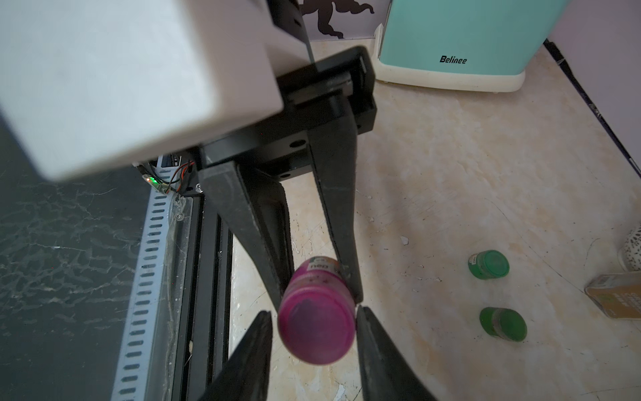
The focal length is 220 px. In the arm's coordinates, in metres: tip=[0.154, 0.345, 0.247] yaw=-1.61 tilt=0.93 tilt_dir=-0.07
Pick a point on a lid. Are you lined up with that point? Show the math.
Lid: pixel (317, 329)
Going straight down, the gripper lands at: (313, 321)
Error right in the image ≈ 0.001 m
Error up in the image ≈ -0.003 m
Image right, in the arm's axes = (cos(yaw), sin(yaw)) = (cos(-1.61), sin(-1.61)) = (-0.039, -0.999)
Image up, in the arm's axes = (-sin(yaw), cos(yaw)) = (0.999, -0.039)
Move = error right × image right + error up × image up = 0.001 × (-0.039, -0.999) + (-0.003) × (0.999, -0.039) = (-0.003, -0.001) m
Target = tip + move = (0.154, 0.345) + (-0.003, -0.001) = (0.151, 0.344) m
Distance to move = √((-0.003)² + (-0.001)²) = 0.003 m
Lined up (within 0.02 m)? 0.003 < 0.02, so yes
